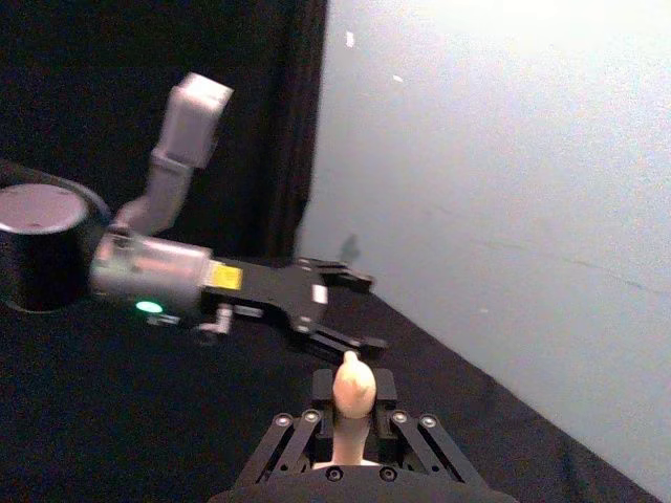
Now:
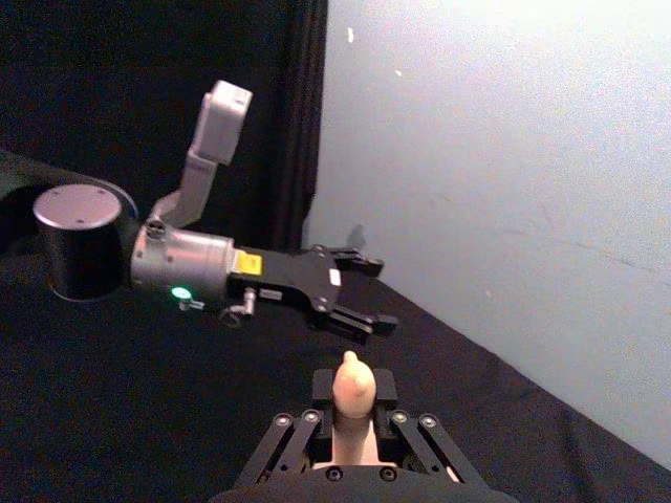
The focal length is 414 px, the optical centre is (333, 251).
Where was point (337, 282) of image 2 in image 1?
[321, 299]
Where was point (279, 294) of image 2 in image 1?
[258, 312]
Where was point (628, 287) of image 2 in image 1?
[634, 310]
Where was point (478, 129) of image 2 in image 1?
[478, 138]
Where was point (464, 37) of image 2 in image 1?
[466, 42]
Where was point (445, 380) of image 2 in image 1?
[436, 403]
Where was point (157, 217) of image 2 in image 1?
[123, 223]
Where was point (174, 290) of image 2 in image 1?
[141, 304]
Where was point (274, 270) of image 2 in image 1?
[253, 285]
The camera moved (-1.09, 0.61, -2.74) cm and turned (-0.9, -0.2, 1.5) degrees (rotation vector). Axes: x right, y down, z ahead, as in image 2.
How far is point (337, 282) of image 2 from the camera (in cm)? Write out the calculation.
In image 1: (321, 299)
Lens distortion: small
Corrected for the turn = (321, 299) rotated by (0.9, 0.2, -1.5) degrees = (324, 293)
Disparity in x = 324 - 337 = -13 px
Pixels from centre = 324 - 333 = -9 px
Depth = (focal length * move right - pixels from centre * move ahead) / disparity = (414 * (-1.09) - (-9) * (-2.74)) / (-13) = (-451.26 - 24.66) / (-13) = -475.92 / (-13) = 36.6 cm
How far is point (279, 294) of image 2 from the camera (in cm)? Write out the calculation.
In image 1: (258, 312)
Lens distortion: small
Corrected for the turn = (258, 312) rotated by (0.9, 0.2, -1.5) degrees = (261, 307)
Disparity in x = 261 - 279 = -18 px
Pixels from centre = 261 - 333 = -72 px
Depth = (focal length * move right - pixels from centre * move ahead) / disparity = (414 * (-1.09) - (-72) * (-2.74)) / (-18) = (-451.26 - 197.28) / (-18) = -648.54 / (-18) = 36.0 cm
